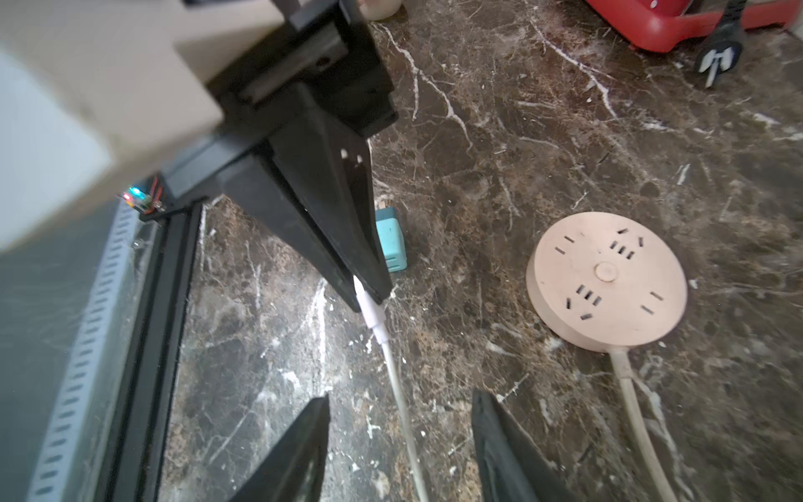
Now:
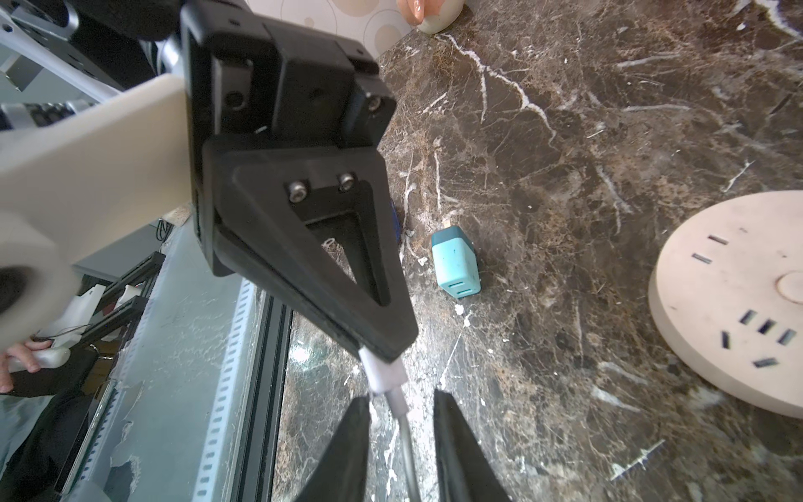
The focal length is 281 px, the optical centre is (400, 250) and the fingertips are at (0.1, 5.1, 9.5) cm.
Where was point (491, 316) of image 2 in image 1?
[414, 289]
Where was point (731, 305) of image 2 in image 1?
[573, 281]
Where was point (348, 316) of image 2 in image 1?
[364, 265]
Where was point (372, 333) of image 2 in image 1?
[376, 280]
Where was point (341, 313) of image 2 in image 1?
[359, 262]
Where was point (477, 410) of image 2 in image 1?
[399, 368]
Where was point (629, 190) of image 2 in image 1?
[519, 199]
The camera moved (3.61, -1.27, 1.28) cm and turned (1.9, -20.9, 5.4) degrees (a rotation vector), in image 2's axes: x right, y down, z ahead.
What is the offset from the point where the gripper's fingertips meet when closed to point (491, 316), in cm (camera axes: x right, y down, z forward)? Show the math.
Match in image 1: (414, 289)
Lens distortion: small
Corrected for the turn = (414, 289) rotated by (-1.9, 20.9, -5.4) degrees = (529, 296)
Disparity in x = 529 − 491 = 38 px
Pixels from centre = 529 − 400 = 129 px
Depth = (focal length × move right − pixels from centre × move ahead) ÷ disparity = (281 × 3.61 − 129 × 1.28) ÷ 38 = (1014.41 − 165.12) ÷ 38 = 849.29 ÷ 38 = 22.3 cm
Right of the camera ≈ 7.2 cm
Down from the camera ≈ 4.9 cm
From the fingertips = (right, down, depth) − fingertips = (7.2, 4.9, 22.3) − (0.1, 5.1, 9.5) = (7.1, -0.2, 12.8) cm
Between the fingers? no
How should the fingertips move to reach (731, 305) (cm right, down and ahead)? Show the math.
Match in image 1: (573, 281)
Lens distortion: small
Corrected for the turn = (573, 281) rotated by (-1.9, 20.9, -5.4) degrees = (772, 276)
Disparity in x = 772 − 731 = 41 px
Pixels from centre = 772 − 400 = 372 px
Depth = (focal length × move right − pixels from centre × move ahead) ÷ disparity = (281 × 3.61 − 372 × 1.28) ÷ 41 = (1014.41 − 476.16) ÷ 41 = 538.25 ÷ 41 = 13.1 cm
Right of the camera ≈ 15.5 cm
Down from the camera ≈ 2.4 cm
From the fingertips = (right, down, depth) − fingertips = (15.5, 2.4, 13.1) − (0.1, 5.1, 9.5) = (15.4, -2.7, 3.6) cm
Between the fingers? no
